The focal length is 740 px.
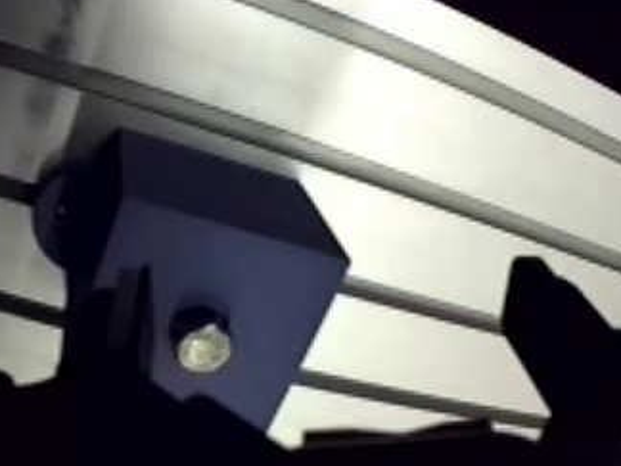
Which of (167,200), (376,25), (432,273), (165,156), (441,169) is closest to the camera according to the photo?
(167,200)

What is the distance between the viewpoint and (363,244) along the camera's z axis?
1.022 feet

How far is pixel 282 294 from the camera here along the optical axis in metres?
0.230

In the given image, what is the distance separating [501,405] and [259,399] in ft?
0.587

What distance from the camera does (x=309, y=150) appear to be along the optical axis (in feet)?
0.969

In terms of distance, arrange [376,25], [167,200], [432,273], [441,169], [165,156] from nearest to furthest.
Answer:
[167,200]
[165,156]
[376,25]
[441,169]
[432,273]

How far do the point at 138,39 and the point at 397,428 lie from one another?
0.750 ft

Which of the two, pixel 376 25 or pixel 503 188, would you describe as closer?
pixel 376 25

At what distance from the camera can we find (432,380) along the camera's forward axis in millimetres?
354

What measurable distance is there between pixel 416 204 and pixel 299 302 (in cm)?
9.7

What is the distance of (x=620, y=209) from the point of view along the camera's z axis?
342 mm

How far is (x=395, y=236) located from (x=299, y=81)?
0.081m

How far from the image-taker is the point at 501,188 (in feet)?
1.044

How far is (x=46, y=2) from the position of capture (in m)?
0.239

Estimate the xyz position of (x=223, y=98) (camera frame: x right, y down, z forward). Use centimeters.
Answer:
(-3.2, -5.0, 27.0)

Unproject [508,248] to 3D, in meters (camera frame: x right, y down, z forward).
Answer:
(0.092, 0.008, 0.332)

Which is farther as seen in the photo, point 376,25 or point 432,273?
point 432,273

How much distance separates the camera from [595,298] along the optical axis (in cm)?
36.1

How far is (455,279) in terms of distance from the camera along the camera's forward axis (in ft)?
1.086

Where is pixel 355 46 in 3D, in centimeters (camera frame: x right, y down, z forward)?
(1.8, -7.1, 27.6)

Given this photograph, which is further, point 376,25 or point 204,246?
point 376,25

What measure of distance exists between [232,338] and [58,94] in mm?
110

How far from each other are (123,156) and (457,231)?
0.505 feet
